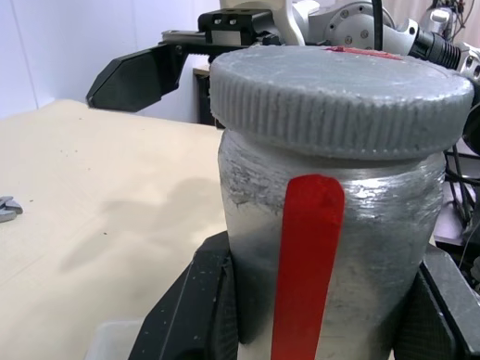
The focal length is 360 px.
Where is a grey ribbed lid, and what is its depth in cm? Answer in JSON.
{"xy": [313, 100], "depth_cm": 5.5}
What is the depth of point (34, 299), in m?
0.312
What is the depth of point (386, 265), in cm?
6.5
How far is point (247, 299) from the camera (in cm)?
7.4
